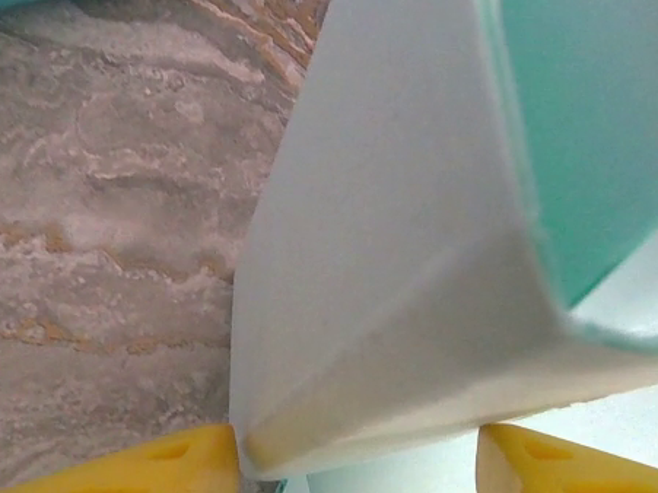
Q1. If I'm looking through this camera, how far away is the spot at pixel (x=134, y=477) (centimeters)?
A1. The spot at pixel (x=134, y=477) sits about 7.3 cm away.

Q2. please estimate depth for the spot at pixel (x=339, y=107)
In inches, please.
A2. The spot at pixel (x=339, y=107) sits about 3.1 in away.

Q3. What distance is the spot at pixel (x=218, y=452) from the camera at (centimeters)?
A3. Maybe 8.3 cm.

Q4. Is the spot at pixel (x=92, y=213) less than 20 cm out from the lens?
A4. yes

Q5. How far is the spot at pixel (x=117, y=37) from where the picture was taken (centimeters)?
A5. The depth is 13.8 cm.

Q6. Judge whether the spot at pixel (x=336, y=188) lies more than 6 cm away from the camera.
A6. yes

